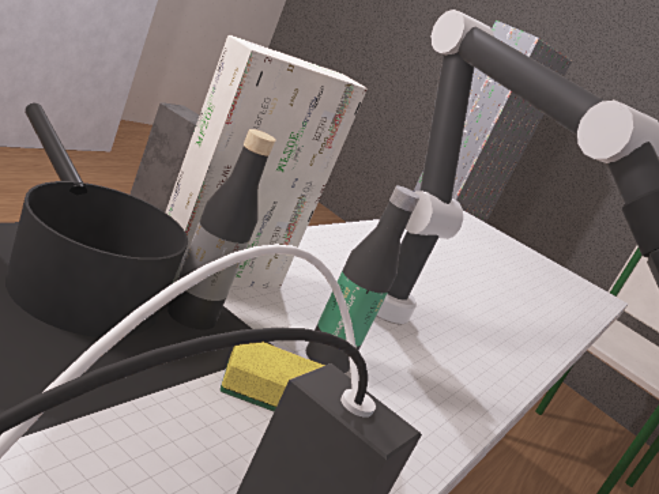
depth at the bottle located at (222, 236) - 72.6 centimeters.
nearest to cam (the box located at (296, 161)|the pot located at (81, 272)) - The pot.
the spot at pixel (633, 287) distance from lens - 234.8 centimeters.
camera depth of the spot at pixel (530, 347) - 115.8 centimeters.
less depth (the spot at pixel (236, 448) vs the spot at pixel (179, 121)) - The spot at pixel (236, 448).
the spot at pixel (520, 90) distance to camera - 83.6 centimeters.
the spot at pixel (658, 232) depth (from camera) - 67.3 centimeters.
